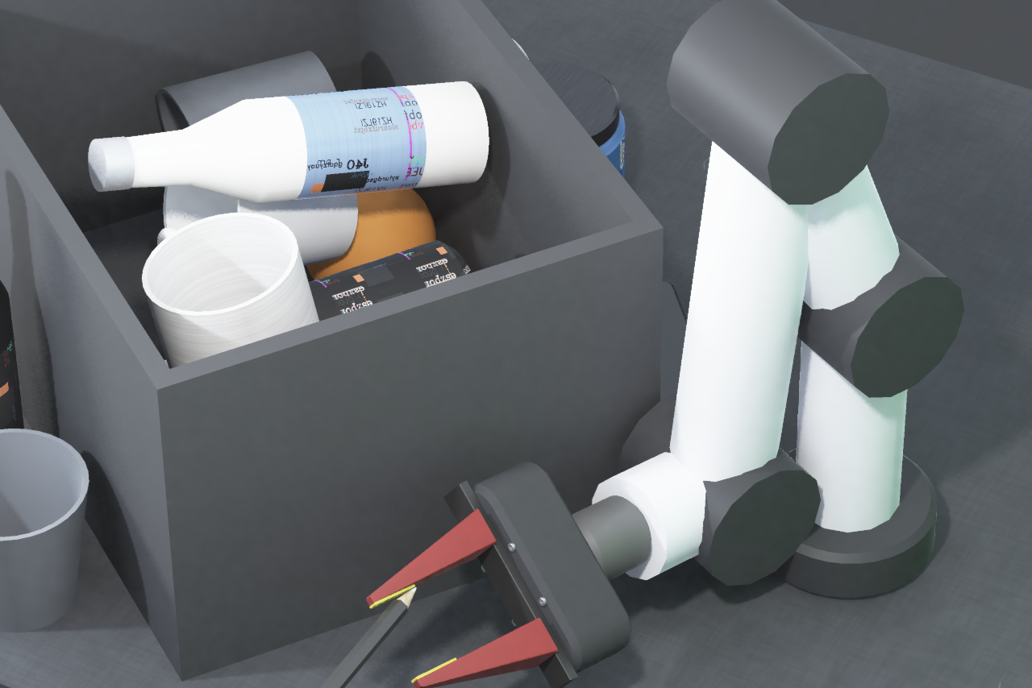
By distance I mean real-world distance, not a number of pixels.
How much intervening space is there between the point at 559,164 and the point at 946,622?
34.0 centimetres

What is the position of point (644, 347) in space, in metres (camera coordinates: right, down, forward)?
(0.072, 0.002, 2.416)

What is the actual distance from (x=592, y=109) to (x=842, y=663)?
40.2cm

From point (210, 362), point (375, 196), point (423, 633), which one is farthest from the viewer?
point (375, 196)

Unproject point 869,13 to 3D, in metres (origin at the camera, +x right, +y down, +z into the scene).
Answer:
(0.355, -0.333, 4.326)

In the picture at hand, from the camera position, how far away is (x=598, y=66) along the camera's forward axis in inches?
111.54

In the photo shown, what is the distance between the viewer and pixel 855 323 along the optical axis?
7.615 ft

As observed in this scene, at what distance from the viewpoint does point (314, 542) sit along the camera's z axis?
2392 mm

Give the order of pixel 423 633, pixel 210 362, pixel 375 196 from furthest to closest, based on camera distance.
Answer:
1. pixel 375 196
2. pixel 423 633
3. pixel 210 362

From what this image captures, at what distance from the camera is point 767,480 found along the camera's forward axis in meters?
2.389

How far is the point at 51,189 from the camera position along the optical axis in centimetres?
239.3

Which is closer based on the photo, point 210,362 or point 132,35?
point 210,362

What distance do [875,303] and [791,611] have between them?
0.731 ft

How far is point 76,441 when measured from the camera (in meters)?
2.475

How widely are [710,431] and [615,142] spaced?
0.309 m

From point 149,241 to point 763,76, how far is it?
0.620m

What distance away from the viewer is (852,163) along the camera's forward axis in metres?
2.230

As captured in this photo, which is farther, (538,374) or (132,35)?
(132,35)

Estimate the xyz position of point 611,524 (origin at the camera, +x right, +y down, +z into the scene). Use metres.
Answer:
(0.053, 0.099, 2.368)

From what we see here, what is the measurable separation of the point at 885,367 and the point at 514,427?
0.214m

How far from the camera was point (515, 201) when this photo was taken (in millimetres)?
2534

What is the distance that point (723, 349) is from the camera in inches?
91.52
